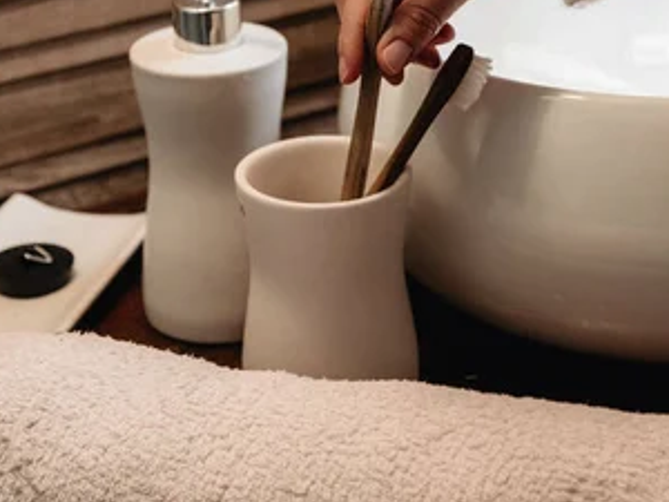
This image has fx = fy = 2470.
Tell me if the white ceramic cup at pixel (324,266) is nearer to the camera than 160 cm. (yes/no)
yes
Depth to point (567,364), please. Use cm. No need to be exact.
114 cm
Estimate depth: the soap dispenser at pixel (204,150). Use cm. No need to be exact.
115 cm
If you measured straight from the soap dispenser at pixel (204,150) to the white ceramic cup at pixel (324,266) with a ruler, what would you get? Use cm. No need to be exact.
11 cm
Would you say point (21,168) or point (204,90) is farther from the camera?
point (21,168)
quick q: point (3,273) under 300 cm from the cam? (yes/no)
yes
